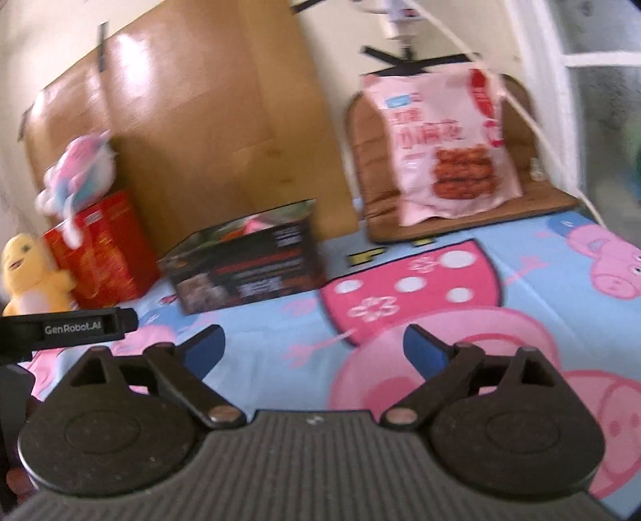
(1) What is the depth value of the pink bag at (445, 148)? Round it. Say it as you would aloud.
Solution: thirty-six centimetres
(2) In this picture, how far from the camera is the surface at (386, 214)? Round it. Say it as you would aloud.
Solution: forty-nine centimetres
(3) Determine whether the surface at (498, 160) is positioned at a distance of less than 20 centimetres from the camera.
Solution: no
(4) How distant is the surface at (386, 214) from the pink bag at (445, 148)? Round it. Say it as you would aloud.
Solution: sixteen centimetres
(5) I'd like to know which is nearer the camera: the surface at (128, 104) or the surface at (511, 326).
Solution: the surface at (511, 326)
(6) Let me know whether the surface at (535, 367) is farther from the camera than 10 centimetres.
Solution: no
